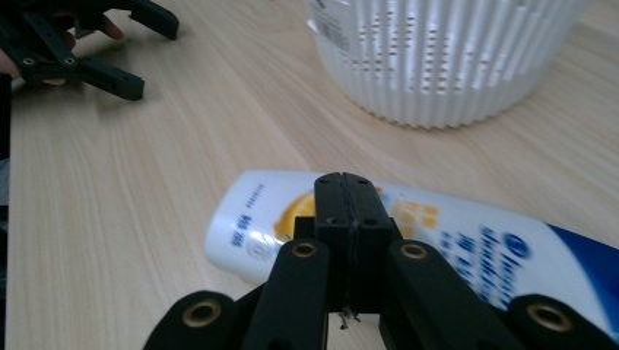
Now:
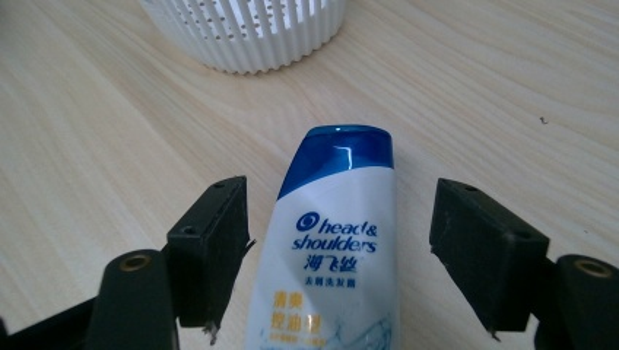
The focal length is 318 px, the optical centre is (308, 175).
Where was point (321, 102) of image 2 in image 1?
[510, 170]
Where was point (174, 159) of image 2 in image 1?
hidden
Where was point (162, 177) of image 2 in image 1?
hidden
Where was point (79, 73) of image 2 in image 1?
[244, 108]
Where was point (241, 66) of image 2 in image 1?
[417, 119]
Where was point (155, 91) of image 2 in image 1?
[316, 133]
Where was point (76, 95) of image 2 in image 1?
[239, 128]
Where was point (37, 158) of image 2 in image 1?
[198, 183]
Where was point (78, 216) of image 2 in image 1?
hidden
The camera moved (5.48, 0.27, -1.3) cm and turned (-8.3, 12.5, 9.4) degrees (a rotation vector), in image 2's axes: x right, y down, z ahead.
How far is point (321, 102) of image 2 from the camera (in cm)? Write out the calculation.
Same point in image 1: (510, 170)
Lens distortion: small
Corrected for the turn = (510, 170) rotated by (8.3, -12.5, -9.4) degrees = (419, 101)
Parallax in x = 419 - 321 = 98 px
Pixels from centre = 419 - 308 = 111 px
Depth = (focal length * move right - pixels from centre * move ahead) / parallax = (318 * 5.48 - 111 * (-1.3)) / 98 = (1742.64 - (-144.3)) / 98 = 1886.94 / 98 = 19.3 cm
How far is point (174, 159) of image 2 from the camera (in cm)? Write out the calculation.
Same point in image 1: hidden, so can't triangulate
Depth: about 18.4 cm
